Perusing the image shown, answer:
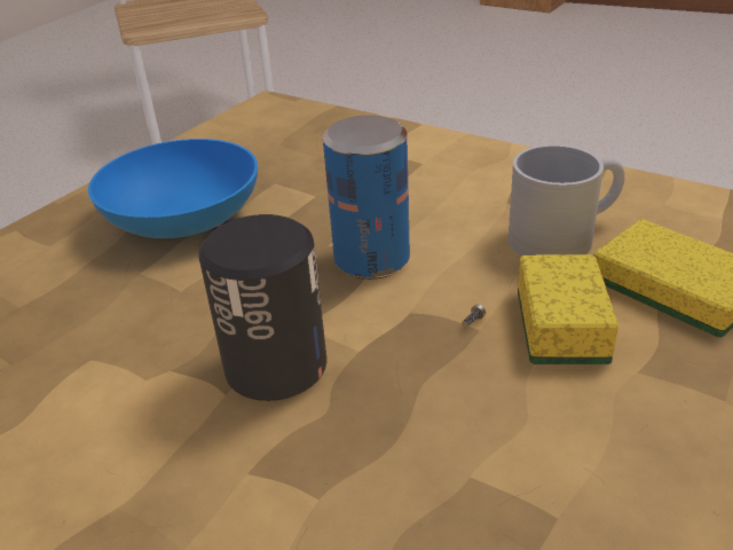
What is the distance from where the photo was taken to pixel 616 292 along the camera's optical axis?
58.8 centimetres

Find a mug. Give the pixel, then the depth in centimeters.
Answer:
(558, 205), 59.3 centimeters

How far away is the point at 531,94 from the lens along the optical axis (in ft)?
9.217

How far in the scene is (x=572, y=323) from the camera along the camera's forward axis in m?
0.503

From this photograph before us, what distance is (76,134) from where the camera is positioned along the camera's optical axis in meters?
2.728

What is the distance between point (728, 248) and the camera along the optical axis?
630 millimetres

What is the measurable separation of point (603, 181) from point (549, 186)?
0.582ft

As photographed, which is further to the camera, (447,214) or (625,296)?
(447,214)

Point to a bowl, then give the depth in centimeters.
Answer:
(174, 187), 75.7 centimeters

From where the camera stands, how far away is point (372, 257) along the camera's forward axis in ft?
1.978

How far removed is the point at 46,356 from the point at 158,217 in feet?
0.485

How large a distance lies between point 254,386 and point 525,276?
215 mm

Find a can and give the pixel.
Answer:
(368,195)

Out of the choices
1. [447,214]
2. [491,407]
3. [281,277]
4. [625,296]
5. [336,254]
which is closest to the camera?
[281,277]

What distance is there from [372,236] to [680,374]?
24.8 cm

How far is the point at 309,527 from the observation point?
1.390ft

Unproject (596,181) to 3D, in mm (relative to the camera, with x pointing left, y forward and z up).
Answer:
(-184, 592, 75)

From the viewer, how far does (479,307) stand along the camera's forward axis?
0.563 m

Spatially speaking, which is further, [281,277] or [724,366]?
[724,366]

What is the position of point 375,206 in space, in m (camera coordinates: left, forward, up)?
(-0.007, 0.576, 0.053)
